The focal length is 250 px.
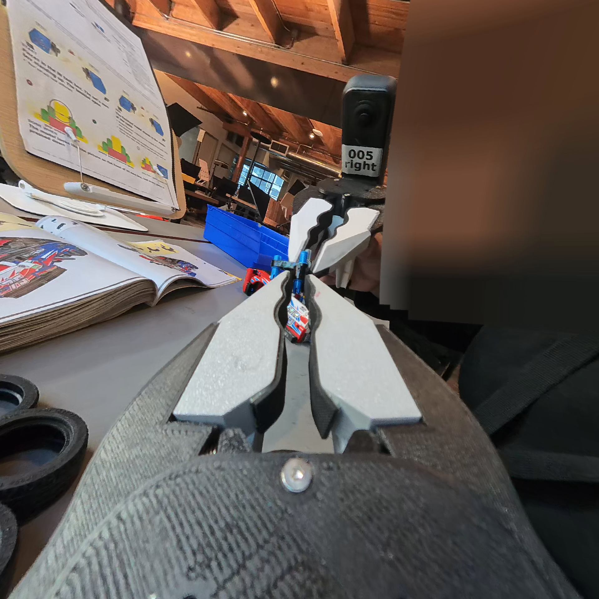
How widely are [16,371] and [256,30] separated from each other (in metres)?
5.795

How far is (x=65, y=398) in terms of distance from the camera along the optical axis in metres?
0.161

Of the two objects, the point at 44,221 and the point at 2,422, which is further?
the point at 44,221

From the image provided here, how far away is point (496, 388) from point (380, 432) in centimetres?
22.1

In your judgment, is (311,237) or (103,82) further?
(103,82)

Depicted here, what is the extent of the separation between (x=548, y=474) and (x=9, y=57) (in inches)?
27.56

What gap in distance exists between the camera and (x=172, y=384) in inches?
2.84

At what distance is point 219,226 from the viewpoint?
747mm

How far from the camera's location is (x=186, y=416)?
64 mm

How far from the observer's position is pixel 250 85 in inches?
172.94

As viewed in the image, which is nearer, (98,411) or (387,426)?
(387,426)

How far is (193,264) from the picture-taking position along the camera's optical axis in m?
0.508

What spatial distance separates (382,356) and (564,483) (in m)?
0.170

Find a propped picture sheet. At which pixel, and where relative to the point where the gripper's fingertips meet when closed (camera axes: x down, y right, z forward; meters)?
(87, 97), offset (-0.328, -0.359, 0.274)

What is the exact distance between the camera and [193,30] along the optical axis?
166.95 inches

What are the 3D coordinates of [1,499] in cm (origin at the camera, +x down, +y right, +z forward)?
(7.8, -11.5, 9.7)

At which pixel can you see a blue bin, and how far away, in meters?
[240, 240], 0.685 meters

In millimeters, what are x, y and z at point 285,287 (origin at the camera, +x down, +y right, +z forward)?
(-6, -7, 119)

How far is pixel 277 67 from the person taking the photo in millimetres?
4156
